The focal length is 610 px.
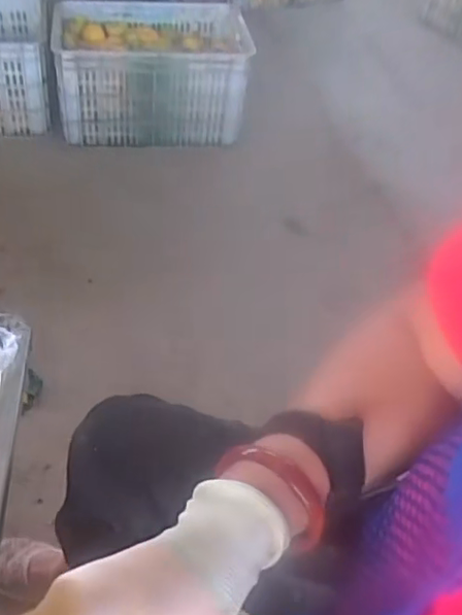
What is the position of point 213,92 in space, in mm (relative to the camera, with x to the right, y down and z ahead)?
(-55, -579, 1723)

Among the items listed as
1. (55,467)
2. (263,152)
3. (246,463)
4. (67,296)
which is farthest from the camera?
(263,152)

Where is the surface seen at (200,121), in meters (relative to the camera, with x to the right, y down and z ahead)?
(-0.093, -0.510, 1.746)

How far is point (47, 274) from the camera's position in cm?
142.7

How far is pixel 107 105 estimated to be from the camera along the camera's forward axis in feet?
5.487

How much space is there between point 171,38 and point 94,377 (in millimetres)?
1084

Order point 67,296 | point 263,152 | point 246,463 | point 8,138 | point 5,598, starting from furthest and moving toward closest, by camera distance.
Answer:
point 263,152, point 8,138, point 67,296, point 5,598, point 246,463

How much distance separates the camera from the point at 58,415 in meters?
1.097

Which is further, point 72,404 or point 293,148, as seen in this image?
point 293,148

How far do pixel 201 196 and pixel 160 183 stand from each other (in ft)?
0.434

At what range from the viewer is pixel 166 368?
1.226m

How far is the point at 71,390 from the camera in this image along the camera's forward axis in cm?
114.5

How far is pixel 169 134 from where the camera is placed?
1.740m

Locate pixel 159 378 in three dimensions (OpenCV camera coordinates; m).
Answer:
(-0.148, 0.146, 1.221)

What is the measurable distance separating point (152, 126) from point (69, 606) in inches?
63.64

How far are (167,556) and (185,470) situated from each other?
8.96 inches

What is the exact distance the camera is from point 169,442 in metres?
0.519

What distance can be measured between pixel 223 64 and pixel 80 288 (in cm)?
71.4

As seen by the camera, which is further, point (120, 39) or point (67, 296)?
point (120, 39)

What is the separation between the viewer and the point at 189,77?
5.482 feet

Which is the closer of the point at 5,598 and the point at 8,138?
the point at 5,598

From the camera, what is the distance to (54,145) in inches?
67.72

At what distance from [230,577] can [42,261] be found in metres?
1.273
